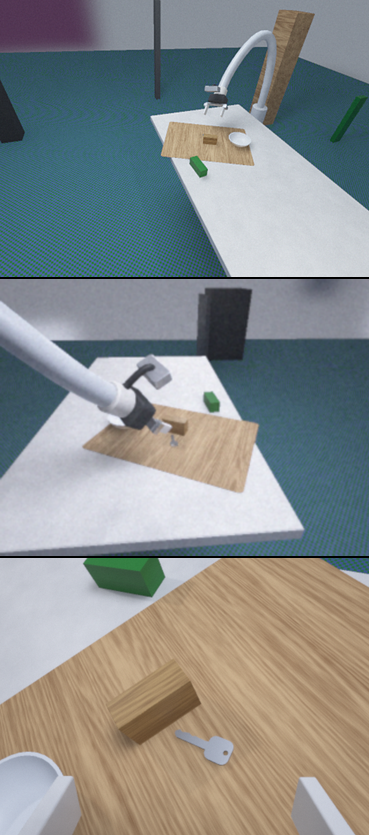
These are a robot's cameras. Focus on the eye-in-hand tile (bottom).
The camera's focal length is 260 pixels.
closer: the block at (x=153, y=702) or the spot at (x=208, y=680)	the block at (x=153, y=702)
the key at (x=210, y=747) camera distance	206 mm
the spot at (x=126, y=698) depth (from camera)	203 mm
